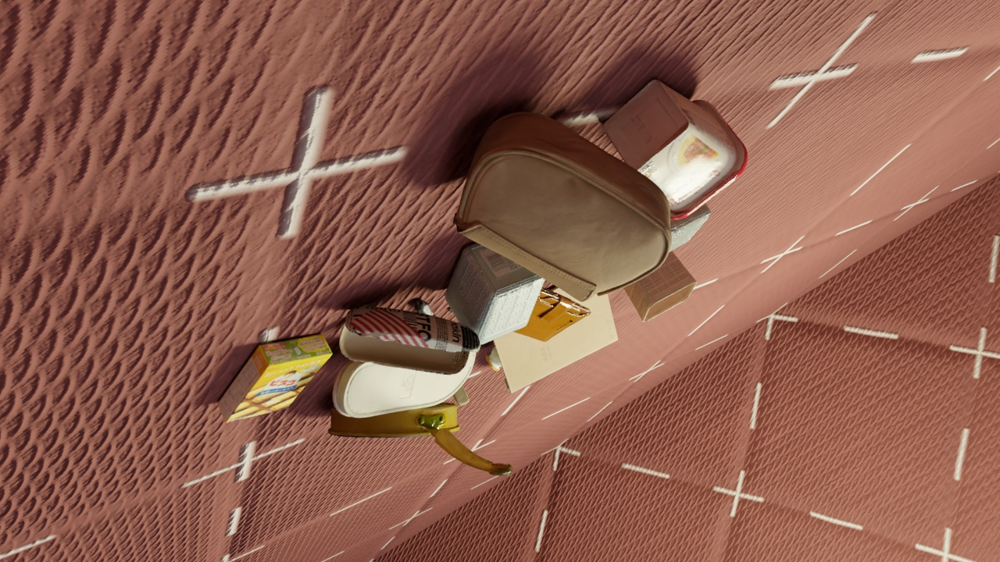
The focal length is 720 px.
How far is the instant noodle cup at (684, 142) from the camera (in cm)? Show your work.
Edges: (636, 93), (718, 193)
Real size ≈ 13.9 cm
Apparent size = √((718 - 636)² + (193 - 93)²) = 129 px
Depth = focal length × real size / apparent size = 720 × 13.9 / 129 = 77.6 cm
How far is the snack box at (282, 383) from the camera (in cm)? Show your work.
Edges: (308, 335), (236, 420)
Real size ≈ 13.4 cm
Apparent size = √((308 - 236)² + (420 - 335)²) = 111 px
Depth = focal length × real size / apparent size = 720 × 13.4 / 111 = 86.9 cm
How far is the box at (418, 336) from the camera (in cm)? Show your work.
Edges: (342, 329), (477, 350)
Real size ≈ 16.4 cm
Apparent size = √((477 - 342)² + (350 - 329)²) = 137 px
Depth = focal length × real size / apparent size = 720 × 16.4 / 137 = 86.2 cm
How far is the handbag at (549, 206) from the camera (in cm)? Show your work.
Edges: (474, 154), (665, 259)
Real size ≈ 21.1 cm
Apparent size = √((665 - 474)² + (259 - 154)²) = 218 px
Depth = focal length × real size / apparent size = 720 × 21.1 / 218 = 69.7 cm
